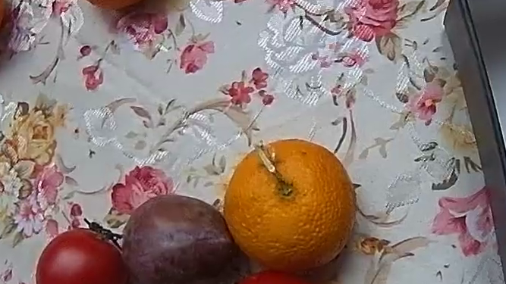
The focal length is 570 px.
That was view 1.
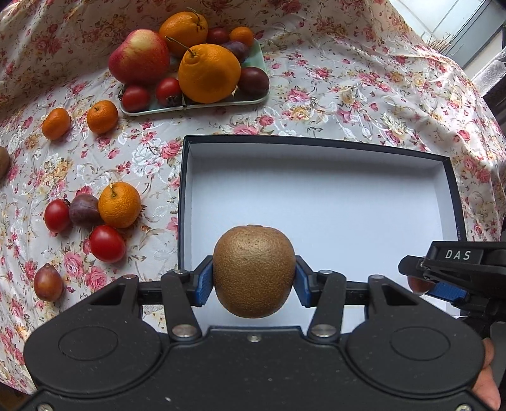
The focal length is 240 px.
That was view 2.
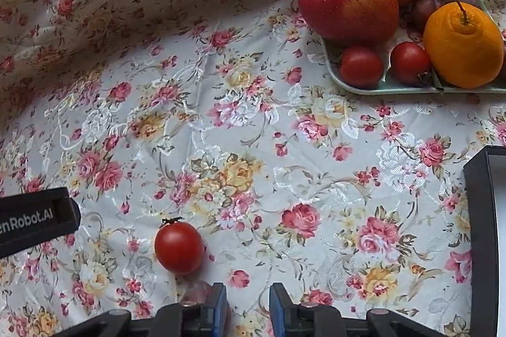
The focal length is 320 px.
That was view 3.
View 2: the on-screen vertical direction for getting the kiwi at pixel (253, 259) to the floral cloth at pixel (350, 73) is up
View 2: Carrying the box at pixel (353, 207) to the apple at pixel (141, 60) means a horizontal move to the left in the frame.
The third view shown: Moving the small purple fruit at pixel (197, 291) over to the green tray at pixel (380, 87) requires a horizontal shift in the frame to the right.
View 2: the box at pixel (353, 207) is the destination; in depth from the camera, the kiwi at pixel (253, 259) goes farther
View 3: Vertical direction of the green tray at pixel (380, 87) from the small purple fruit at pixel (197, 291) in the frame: up
